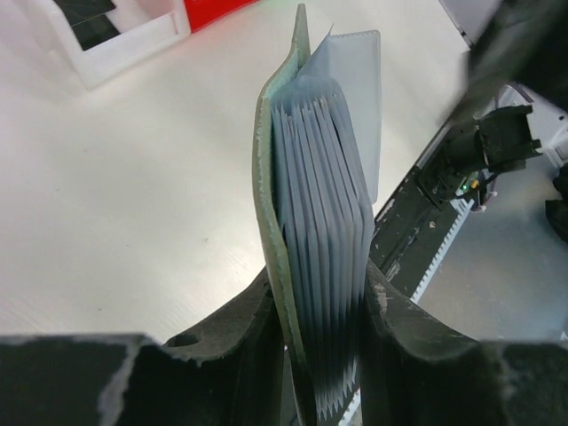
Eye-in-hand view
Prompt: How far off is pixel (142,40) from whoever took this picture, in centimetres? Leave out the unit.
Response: 38.2

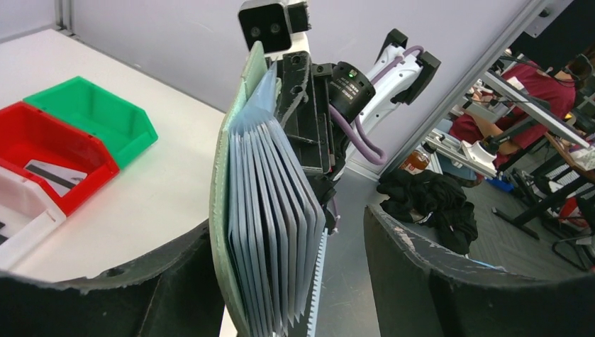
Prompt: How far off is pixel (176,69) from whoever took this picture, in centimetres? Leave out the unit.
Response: 89.8

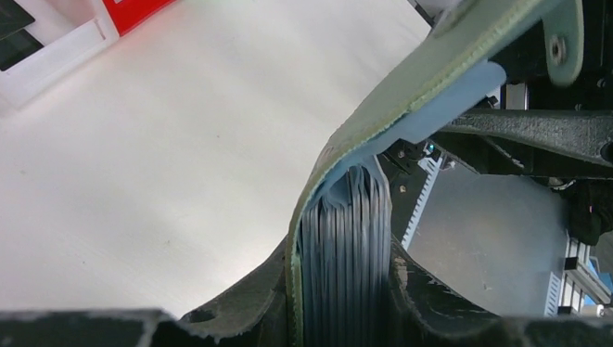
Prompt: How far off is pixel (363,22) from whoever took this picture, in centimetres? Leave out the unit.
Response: 66.9

